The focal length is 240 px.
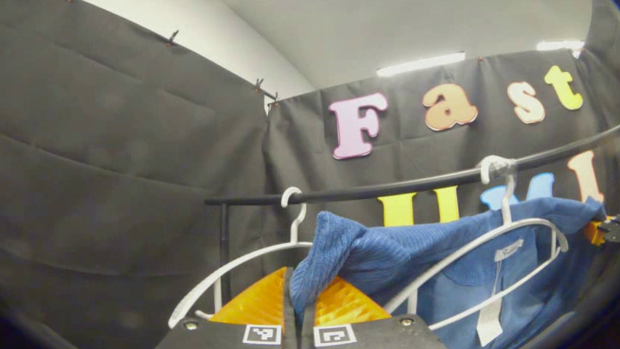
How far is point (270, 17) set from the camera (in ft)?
5.867

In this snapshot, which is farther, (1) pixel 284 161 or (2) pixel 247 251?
(1) pixel 284 161

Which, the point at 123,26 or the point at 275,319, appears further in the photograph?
the point at 123,26

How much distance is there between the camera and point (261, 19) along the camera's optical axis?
1.809 meters

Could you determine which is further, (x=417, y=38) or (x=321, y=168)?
(x=417, y=38)

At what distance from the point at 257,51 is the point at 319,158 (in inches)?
60.98

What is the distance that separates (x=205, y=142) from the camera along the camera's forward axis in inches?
36.55

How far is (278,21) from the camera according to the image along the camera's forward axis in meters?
1.856

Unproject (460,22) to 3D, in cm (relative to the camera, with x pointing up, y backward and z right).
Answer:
(172.6, -166.2, 165.3)

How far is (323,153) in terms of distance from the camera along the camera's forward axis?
1107 millimetres

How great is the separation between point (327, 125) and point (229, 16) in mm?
1545

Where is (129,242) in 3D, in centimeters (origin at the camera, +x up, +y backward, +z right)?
(-26.9, -56.8, -55.3)

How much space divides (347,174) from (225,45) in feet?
4.792

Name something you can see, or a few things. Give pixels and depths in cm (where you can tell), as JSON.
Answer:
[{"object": "empty hanger", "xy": [252, 255]}, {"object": "black rail", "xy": [421, 183], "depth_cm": 26.8}, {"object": "white hanger", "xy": [493, 258]}, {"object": "jacket", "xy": [418, 255]}]

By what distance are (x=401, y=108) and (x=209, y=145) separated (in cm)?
88.3

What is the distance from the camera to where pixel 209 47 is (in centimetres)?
135.8

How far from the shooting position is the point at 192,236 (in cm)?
77.2

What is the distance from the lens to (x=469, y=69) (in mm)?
884
